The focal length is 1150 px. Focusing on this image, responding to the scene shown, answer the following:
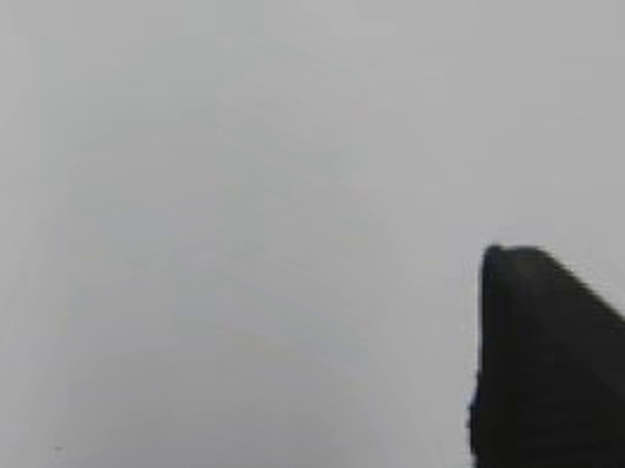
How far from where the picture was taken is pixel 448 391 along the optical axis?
1.180 feet

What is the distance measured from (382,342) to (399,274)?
25 millimetres

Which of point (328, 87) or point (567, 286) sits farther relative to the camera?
point (328, 87)

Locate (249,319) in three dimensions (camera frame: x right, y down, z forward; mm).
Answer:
(-20, 26, 358)

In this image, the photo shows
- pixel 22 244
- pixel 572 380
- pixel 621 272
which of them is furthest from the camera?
pixel 621 272

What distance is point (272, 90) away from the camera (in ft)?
1.323

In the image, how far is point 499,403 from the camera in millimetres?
117

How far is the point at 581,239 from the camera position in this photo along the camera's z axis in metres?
0.396

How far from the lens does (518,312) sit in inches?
4.31

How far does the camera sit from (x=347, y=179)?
39.1cm

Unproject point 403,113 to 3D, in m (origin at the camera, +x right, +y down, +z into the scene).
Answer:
(0.032, -0.043, 0.409)

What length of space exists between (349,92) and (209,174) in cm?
6.3

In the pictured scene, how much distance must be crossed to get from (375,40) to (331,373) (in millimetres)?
134

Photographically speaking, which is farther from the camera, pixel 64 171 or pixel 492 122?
pixel 492 122

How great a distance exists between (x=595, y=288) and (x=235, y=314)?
0.119 meters

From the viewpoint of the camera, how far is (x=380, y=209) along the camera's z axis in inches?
15.24

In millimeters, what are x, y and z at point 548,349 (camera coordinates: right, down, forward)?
(20, 10, 103)

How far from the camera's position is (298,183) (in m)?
0.386

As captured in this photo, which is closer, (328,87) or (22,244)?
(22,244)

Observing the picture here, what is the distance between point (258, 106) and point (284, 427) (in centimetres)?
11.5

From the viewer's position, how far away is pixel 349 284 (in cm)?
37.1

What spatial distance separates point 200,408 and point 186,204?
0.225 feet

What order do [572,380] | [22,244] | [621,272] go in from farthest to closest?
[621,272], [22,244], [572,380]
